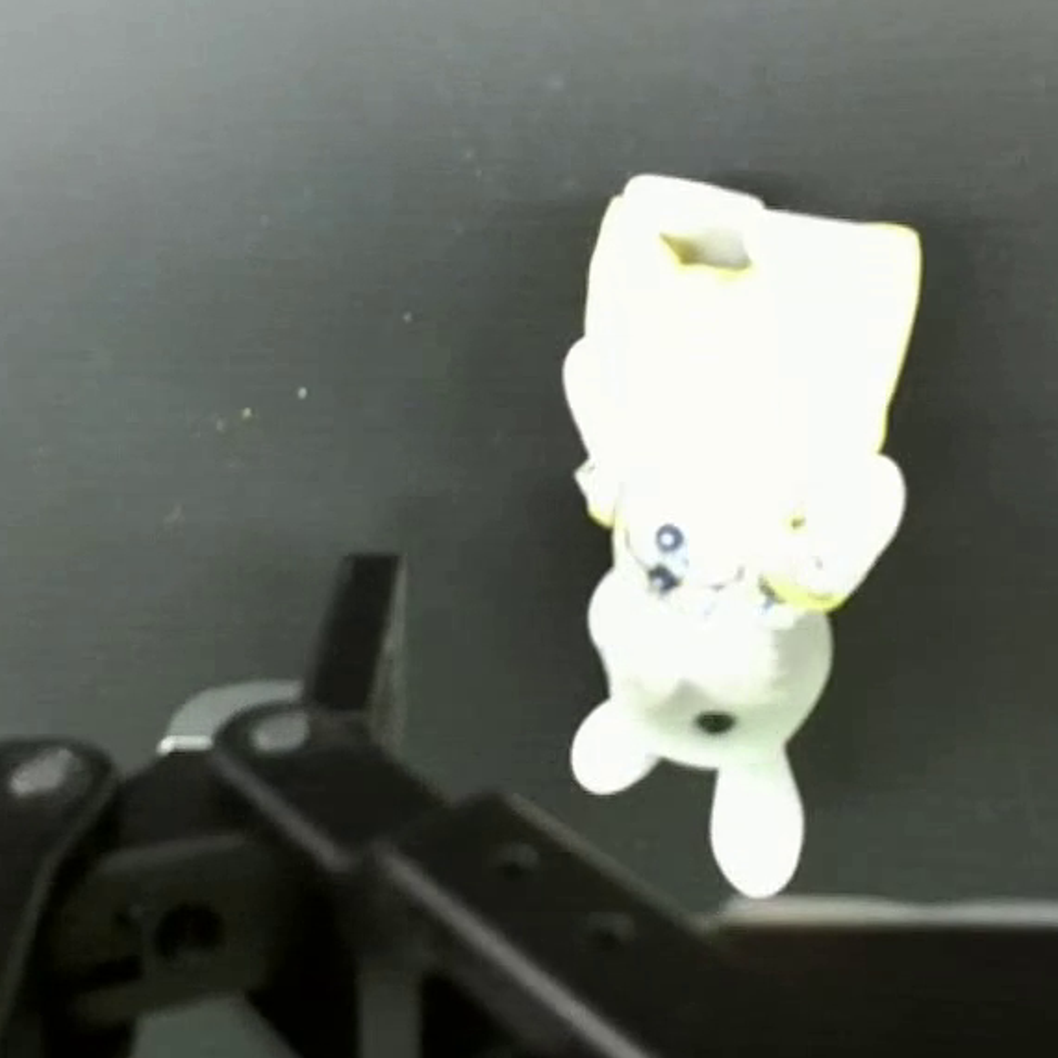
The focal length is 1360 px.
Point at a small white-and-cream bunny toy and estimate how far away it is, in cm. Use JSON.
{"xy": [729, 375], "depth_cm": 16.4}
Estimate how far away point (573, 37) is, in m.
0.173
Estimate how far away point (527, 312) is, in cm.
18.8
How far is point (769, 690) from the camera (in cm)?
17.6
